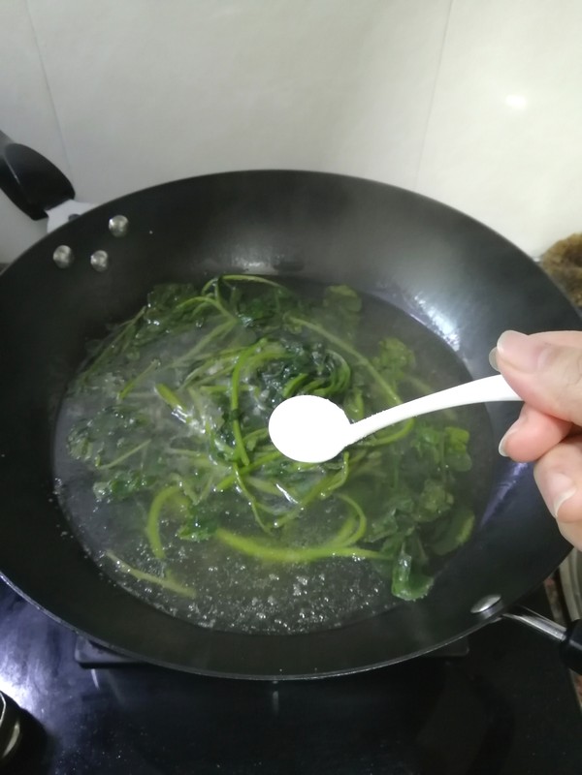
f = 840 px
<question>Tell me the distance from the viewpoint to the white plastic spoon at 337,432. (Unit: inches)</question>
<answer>12.3 inches</answer>
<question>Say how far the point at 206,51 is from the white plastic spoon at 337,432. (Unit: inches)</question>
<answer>6.5 inches</answer>
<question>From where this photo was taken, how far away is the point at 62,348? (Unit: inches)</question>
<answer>13.6 inches</answer>
